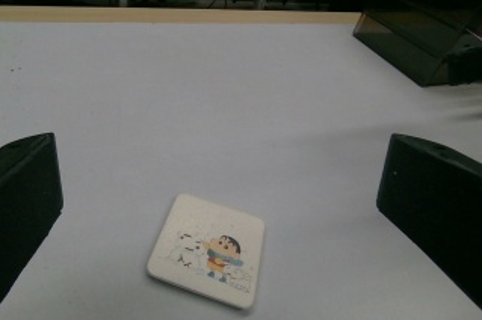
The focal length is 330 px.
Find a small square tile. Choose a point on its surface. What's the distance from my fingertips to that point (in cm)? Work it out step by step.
Where the fingertips would meet: at (227, 147), depth: about 11.2 cm
Small square tile: at (206, 260), depth: about 17.9 cm
Ahead = object depth - fingertip depth = 17.9 - 11.2 = 6.7 cm
Right of the fingertips: about -0.5 cm
Down from the fingertips: about 6.3 cm
Distance = sqrt(ahead^2 + right^2 + down^2) = sqrt(6.7^2 + (-0.5)^2 + 6.3^2) = 9.2 cm
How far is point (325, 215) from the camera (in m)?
0.222
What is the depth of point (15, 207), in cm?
7.1
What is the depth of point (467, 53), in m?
0.197
